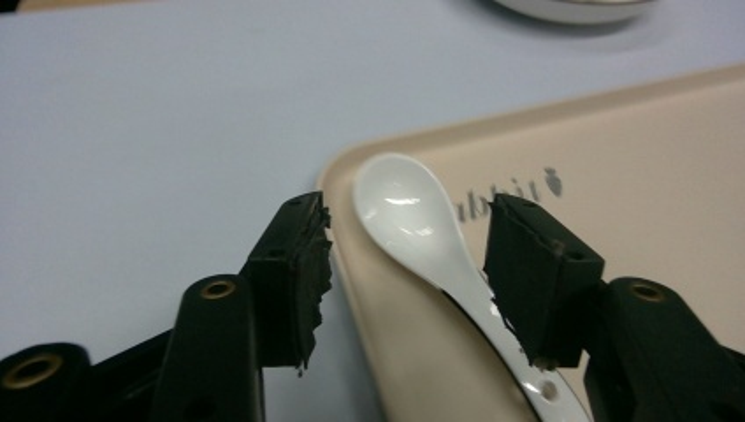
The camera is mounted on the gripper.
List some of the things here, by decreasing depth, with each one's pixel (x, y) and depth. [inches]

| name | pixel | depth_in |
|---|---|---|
| beige tray | [652, 176] | 8.3 |
| white ceramic spoon | [401, 204] | 7.2 |

